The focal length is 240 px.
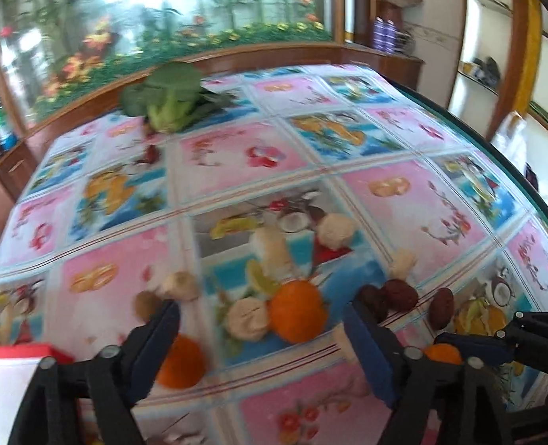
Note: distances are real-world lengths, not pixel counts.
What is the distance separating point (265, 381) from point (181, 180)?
20.2 centimetres

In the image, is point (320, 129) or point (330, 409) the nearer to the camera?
point (330, 409)

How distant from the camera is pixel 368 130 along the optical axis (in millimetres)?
304

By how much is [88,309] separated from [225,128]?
0.884ft

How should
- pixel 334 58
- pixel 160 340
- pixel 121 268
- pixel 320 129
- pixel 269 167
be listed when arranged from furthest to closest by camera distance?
pixel 334 58, pixel 320 129, pixel 269 167, pixel 121 268, pixel 160 340

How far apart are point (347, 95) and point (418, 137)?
16.7cm

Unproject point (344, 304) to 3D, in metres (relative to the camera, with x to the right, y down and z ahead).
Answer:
(0.047, 0.053, 0.149)

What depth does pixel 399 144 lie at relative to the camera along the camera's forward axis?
0.282m

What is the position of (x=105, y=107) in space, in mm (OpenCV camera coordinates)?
(-780, -565, 854)

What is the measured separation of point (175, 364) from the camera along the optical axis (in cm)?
10.2

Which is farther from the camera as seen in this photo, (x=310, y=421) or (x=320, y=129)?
(x=320, y=129)

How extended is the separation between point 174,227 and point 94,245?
88 mm

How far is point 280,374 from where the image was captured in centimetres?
12.1

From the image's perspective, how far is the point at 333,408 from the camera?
0.105 metres

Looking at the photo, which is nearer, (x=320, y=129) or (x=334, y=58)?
(x=320, y=129)

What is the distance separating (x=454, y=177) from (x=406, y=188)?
9.5 cm

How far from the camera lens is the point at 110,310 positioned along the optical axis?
0.145m

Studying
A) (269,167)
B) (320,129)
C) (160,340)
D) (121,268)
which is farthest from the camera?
(320,129)

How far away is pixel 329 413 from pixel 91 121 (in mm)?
633

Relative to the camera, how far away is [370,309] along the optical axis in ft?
0.448

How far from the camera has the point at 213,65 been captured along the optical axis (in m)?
0.966

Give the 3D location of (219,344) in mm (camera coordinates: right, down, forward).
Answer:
(-33, 74, 134)

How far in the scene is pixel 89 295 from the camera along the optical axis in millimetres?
152
